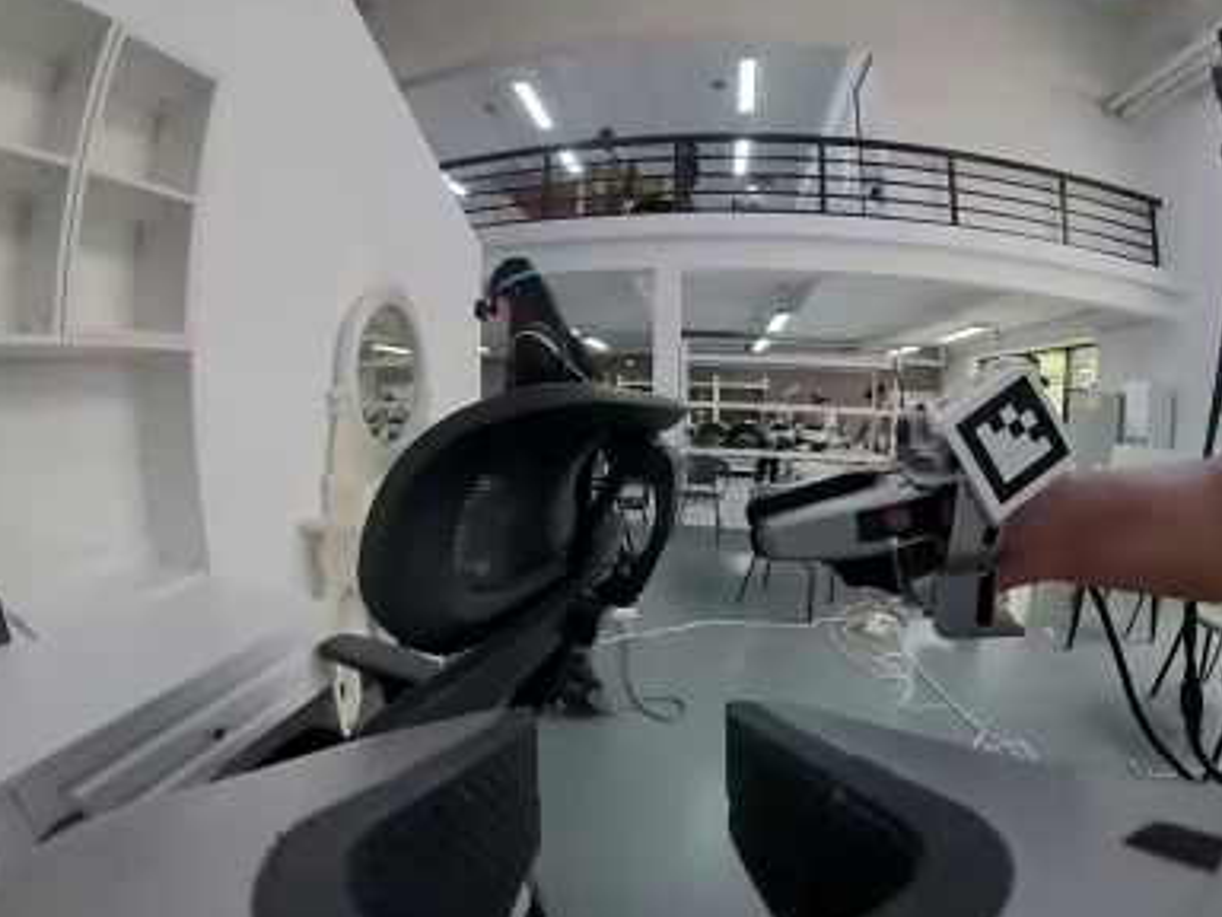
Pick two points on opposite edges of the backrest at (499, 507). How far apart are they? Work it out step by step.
True size ≈ 21.0 cm
Opposite edges: (364, 591), (671, 402)
Apparent size = √((671 - 364)² + (591 - 402)²) = 361 px
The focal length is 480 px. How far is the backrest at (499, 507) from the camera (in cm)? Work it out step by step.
Depth = focal length × true size / apparent size = 480 × 21.0 / 361 = 27.9 cm
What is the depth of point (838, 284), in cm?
454.0
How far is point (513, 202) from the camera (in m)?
4.561
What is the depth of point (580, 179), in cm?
441.6
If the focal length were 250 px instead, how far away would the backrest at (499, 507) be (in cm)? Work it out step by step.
Depth = focal length × true size / apparent size = 250 × 21.0 / 361 = 14.5 cm
